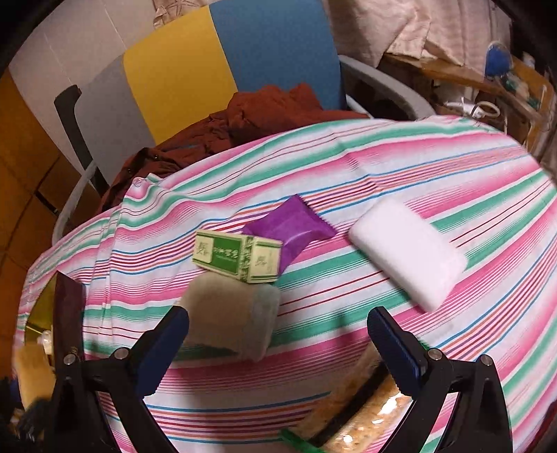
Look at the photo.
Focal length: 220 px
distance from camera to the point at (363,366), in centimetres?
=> 10.9 centimetres
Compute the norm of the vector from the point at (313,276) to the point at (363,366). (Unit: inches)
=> 3.3 inches
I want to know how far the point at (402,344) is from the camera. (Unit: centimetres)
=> 6.8 centimetres
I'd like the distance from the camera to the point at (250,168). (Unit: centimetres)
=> 25.6 centimetres
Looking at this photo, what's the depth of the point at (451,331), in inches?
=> 4.5 inches
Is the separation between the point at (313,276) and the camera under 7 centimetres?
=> no
